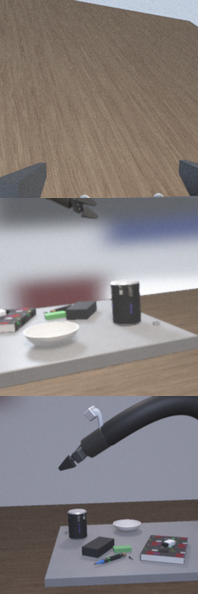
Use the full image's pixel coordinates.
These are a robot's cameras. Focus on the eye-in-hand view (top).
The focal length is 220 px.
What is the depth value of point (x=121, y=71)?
Approximately 264.6 centimeters.
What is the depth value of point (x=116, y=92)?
Approximately 226.2 centimeters.
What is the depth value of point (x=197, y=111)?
Approximately 239.0 centimeters.
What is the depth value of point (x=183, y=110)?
Approximately 233.5 centimeters.
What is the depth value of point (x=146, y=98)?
Approximately 233.1 centimeters.
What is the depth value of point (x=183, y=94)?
Approximately 260.6 centimeters.
